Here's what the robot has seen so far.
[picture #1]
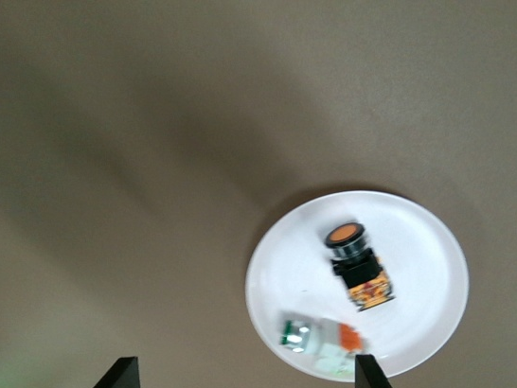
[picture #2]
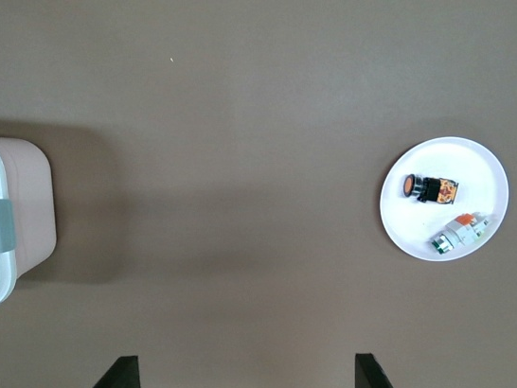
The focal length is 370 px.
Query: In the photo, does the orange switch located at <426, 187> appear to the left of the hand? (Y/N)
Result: N.
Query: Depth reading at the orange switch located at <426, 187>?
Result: 52.0 centimeters.
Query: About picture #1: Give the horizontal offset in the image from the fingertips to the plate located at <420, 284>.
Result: 14.1 centimeters right.
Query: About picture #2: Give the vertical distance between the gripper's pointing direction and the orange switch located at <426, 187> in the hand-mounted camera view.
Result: 7.6 centimeters up.
